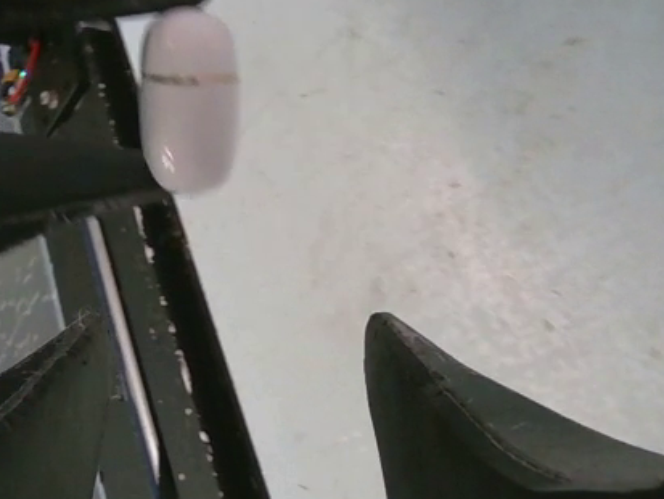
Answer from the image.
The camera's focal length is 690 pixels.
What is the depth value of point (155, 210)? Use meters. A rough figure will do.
Roughly 0.42 meters.
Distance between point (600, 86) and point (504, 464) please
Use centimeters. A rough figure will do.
Roughly 19 centimeters.
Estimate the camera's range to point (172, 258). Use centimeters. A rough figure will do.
Roughly 41 centimeters.
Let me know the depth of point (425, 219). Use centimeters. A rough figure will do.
Roughly 28 centimeters.
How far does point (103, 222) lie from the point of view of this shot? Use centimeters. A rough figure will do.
Roughly 44 centimeters.
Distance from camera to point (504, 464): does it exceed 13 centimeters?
Nope.
